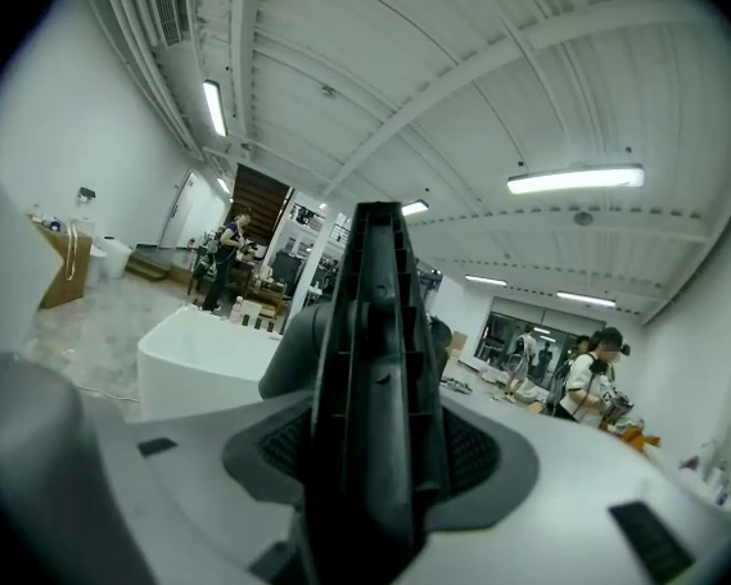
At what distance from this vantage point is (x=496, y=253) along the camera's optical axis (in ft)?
11.27

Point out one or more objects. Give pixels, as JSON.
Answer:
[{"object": "nozzle", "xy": [370, 399]}]

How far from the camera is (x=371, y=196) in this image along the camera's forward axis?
11.622 ft

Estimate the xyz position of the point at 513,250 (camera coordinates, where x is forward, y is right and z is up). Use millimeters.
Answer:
(3005, 2744, 793)

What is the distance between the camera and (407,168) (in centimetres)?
230.5

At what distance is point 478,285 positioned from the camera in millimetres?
5012

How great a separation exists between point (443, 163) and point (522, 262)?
2.75 m

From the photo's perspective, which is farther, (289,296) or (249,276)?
(289,296)

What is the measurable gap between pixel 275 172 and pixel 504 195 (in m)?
3.94

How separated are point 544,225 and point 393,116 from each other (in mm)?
2175

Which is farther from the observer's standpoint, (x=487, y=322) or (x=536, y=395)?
(x=487, y=322)

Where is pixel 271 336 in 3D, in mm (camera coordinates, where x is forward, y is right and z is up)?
(1418, -726, -339)

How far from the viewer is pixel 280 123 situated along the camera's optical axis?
6.952ft

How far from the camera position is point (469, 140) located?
56.15 inches

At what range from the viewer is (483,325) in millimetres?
4879

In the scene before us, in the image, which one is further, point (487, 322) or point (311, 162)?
point (487, 322)

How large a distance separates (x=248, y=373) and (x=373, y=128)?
2511 millimetres

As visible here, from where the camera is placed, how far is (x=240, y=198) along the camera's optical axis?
3956mm
